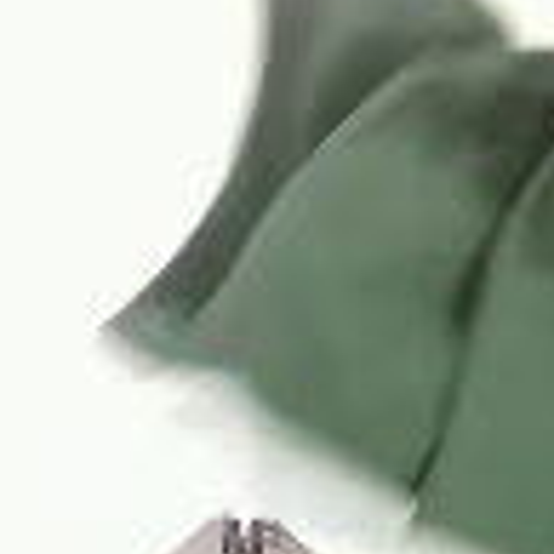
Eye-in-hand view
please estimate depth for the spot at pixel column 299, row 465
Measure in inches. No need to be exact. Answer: 16
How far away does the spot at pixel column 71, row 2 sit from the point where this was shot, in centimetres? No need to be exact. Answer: 40
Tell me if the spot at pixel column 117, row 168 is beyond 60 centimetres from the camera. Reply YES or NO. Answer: NO.
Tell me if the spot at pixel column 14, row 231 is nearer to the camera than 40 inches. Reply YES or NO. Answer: YES.
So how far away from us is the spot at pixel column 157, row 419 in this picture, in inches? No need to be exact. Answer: 16
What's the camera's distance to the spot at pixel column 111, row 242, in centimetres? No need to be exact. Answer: 40
